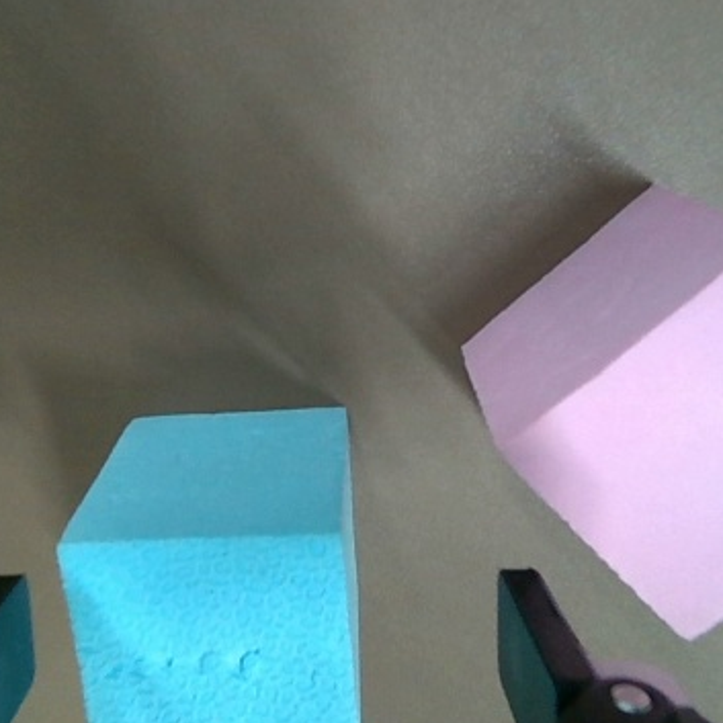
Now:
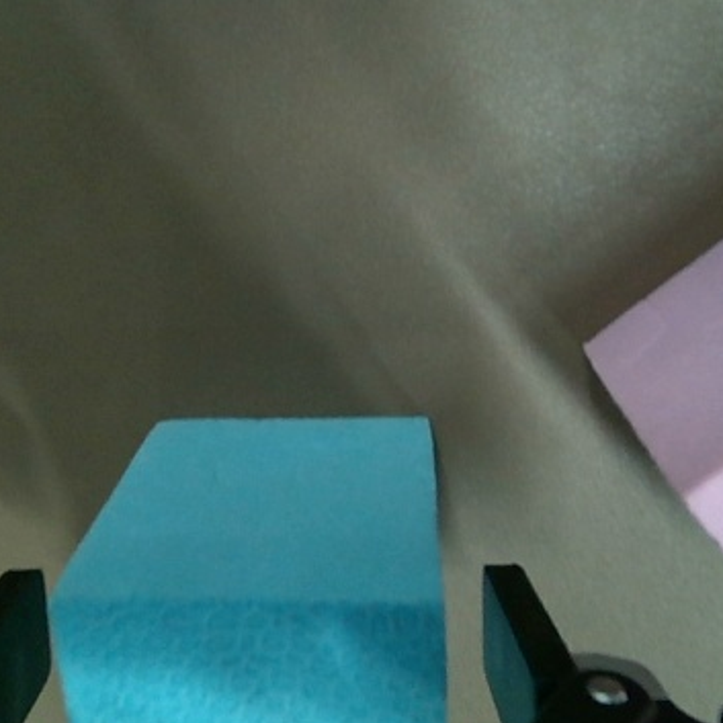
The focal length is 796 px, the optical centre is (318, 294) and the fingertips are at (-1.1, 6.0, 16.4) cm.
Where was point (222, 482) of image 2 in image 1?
[184, 461]
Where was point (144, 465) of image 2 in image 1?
[123, 452]
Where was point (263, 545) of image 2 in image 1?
[216, 504]
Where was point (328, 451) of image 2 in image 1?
[266, 435]
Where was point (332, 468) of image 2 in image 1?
[269, 447]
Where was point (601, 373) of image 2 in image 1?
[468, 367]
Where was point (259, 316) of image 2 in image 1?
[209, 327]
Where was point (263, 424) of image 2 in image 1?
[216, 417]
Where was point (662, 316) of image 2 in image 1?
[512, 323]
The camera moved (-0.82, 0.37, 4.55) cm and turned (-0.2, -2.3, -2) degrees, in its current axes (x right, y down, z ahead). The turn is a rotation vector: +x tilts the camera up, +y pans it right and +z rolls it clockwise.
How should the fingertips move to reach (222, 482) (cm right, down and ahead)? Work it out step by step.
Same point in image 1: (184, 461)
Lens distortion: small
Without the rotation = (184, 461) rotated by (0.2, 2.3, 2) degrees = (211, 453)
Disparity in y = 453 - 482 = -29 px
Pixels from centre = 453 - 294 = 159 px
Depth = (focal length * move down - pixels from centre * move ahead) / disparity = (796 * 0.37 - 159 * 4.55) / (-29) = (294.52 - 723.45) / (-29) = -428.93 / (-29) = 14.8 cm
Right of the camera = (x - centre x) * depth / focal length = (222 - 318) * 14.8 / 796 = -1.8 cm
Down from the camera = (y - centre y) * depth / focal length = (482 - 294) * 14.8 / 796 = 3.5 cm
From the fingertips = (right, down, depth) - fingertips = (-1.8, 3.5, 14.8) - (-1.1, 6.0, 16.4) = (-0.7, -2.5, -1.6) cm
Would the fingertips close on that exact spot? no
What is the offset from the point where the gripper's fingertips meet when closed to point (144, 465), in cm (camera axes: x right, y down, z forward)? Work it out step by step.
Same point in image 1: (123, 452)
Lens distortion: small
Without the rotation = (123, 452) rotated by (0.2, 2.3, 2) degrees = (151, 441)
Disparity in y = 441 - 465 = -24 px
Pixels from centre = 441 - 294 = 147 px
Depth = (focal length * move down - pixels from centre * move ahead) / disparity = (796 * 0.37 - 147 * 4.55) / (-24) = (294.52 - 668.85) / (-24) = -374.33 / (-24) = 15.6 cm
Right of the camera = (x - centre x) * depth / focal length = (144 - 318) * 15.6 / 796 = -3.4 cm
Down from the camera = (y - centre y) * depth / focal length = (465 - 294) * 15.6 / 796 = 3.4 cm
From the fingertips = (right, down, depth) - fingertips = (-3.4, 3.4, 15.6) - (-1.1, 6.0, 16.4) = (-2.3, -2.6, -0.8) cm
Would the fingertips close on that exact spot? no
